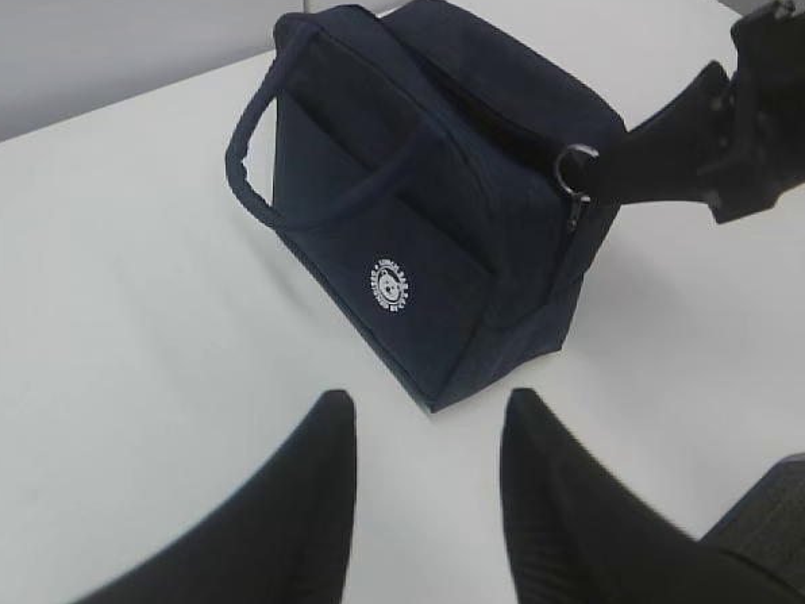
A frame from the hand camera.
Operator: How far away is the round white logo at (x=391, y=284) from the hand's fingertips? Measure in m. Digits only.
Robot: 0.291
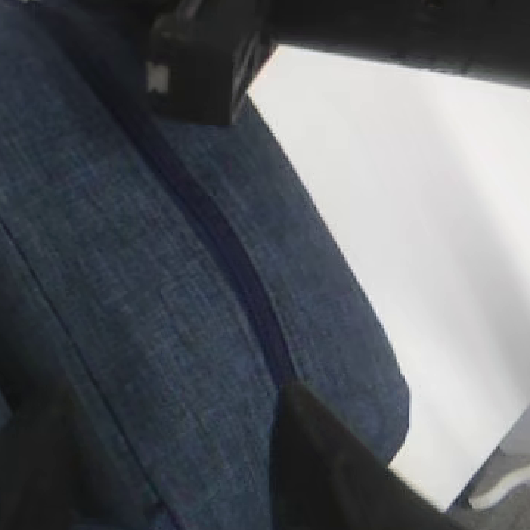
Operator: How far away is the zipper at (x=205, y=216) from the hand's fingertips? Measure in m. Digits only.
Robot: 0.090
